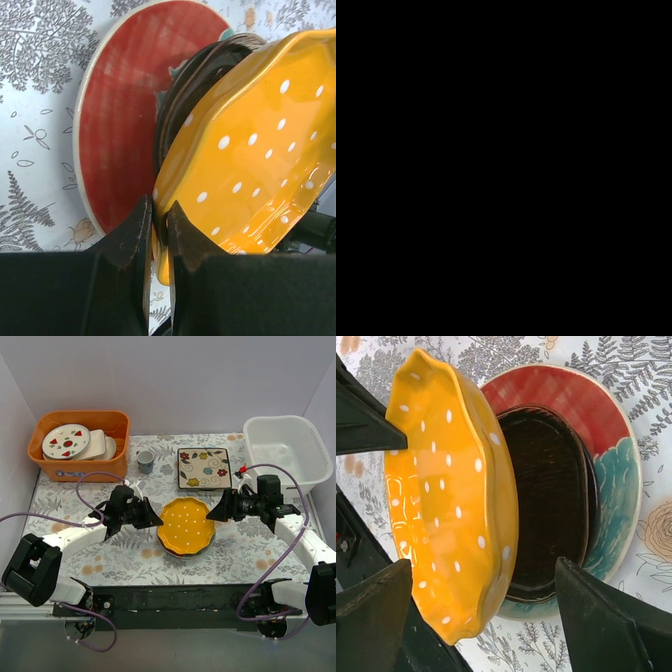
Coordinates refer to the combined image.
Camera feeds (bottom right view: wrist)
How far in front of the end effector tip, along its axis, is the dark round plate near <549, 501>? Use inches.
3.0

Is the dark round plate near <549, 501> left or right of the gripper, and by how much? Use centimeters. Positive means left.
-4.7

